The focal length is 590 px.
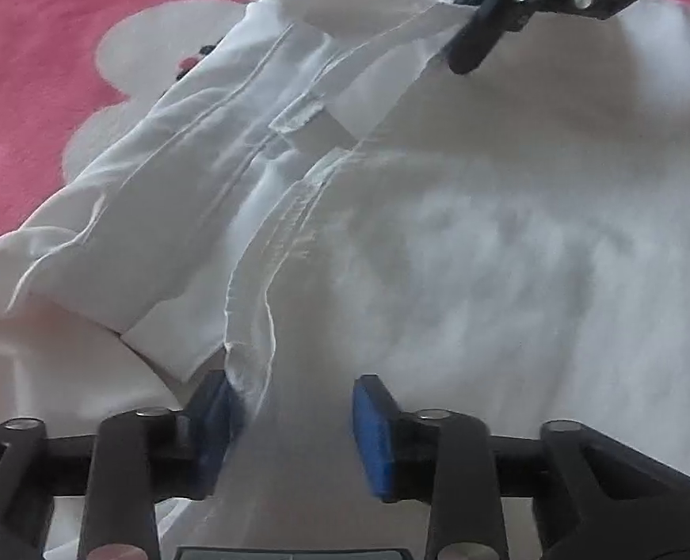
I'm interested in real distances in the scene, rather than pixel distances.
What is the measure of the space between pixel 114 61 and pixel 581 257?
10.17 inches

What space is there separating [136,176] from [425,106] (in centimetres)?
11.4

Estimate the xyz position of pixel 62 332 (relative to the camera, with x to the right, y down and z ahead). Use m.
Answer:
(-0.084, 0.016, 0.162)

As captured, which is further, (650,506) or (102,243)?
(102,243)

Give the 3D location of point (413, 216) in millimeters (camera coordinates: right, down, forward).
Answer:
(23, -21, 198)

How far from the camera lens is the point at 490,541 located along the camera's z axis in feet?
0.222

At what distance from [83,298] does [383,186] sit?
0.105m

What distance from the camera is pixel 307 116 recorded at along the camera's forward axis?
0.220m

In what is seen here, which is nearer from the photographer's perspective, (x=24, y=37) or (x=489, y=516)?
(x=489, y=516)

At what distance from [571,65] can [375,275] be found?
15.2cm

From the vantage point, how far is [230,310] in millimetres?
167

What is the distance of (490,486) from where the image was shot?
0.264 feet

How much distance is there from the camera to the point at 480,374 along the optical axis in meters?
0.169

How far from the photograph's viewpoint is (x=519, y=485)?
9.3 centimetres

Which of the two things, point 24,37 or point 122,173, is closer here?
point 122,173

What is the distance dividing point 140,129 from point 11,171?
0.298 ft

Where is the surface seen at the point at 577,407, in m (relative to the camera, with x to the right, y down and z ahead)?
(0.069, 0.038, 0.164)

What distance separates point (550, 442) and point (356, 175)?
132 mm

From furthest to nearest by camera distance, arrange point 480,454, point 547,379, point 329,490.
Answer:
1. point 547,379
2. point 329,490
3. point 480,454

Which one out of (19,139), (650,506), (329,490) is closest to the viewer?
(650,506)

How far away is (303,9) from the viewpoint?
264mm

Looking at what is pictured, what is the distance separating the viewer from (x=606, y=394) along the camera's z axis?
0.545 ft

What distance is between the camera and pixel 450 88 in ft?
0.769
